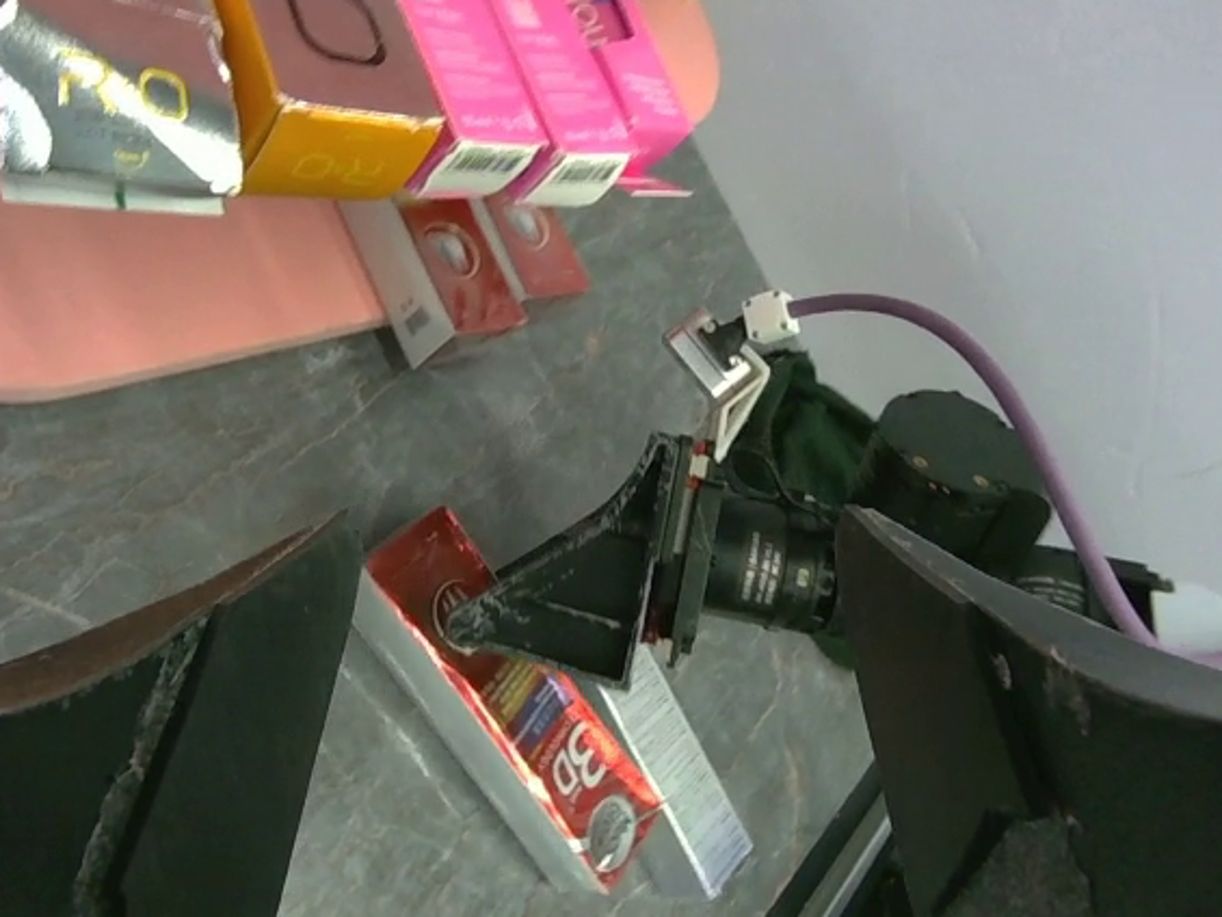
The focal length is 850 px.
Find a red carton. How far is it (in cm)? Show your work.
Location: (513, 719)
Endpoints: (385, 544), (625, 870)
Size in pixels = sqrt((625 - 385)^2 + (870 - 544)^2) = 405 px
True size ≈ 19.5 cm
Depth = focal length * true size / size in pixels = 850 * 19.5 / 405 = 40.9 cm
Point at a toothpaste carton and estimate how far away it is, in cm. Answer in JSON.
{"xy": [576, 171], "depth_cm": 28.6}
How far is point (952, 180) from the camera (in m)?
0.710
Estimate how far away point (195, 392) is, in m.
0.397
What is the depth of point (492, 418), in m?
0.511
